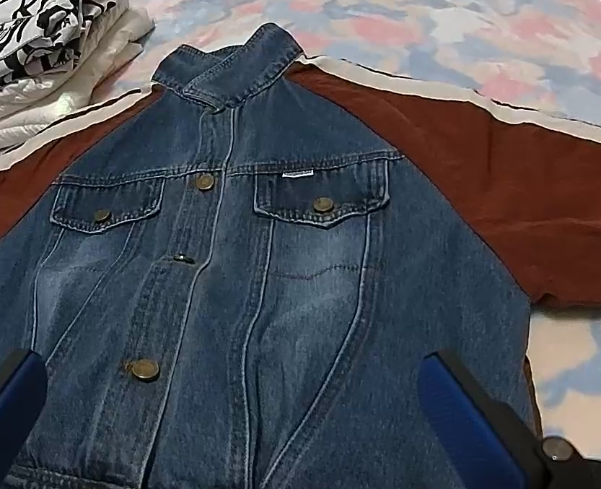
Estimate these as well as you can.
In the real scene, point (375, 237) and point (177, 258) are separated by 149 mm, point to point.
The distance from the camera to point (539, 123) comes out to 384 mm.
Ranking point (125, 431) and point (516, 264) by depth, the farther comes out as point (516, 264).
Looking through the camera, point (348, 465) is about 206 mm away.
The depth of point (247, 222) is 355 mm.
Seen from the camera, point (375, 237) lies at a depth of 322 mm.
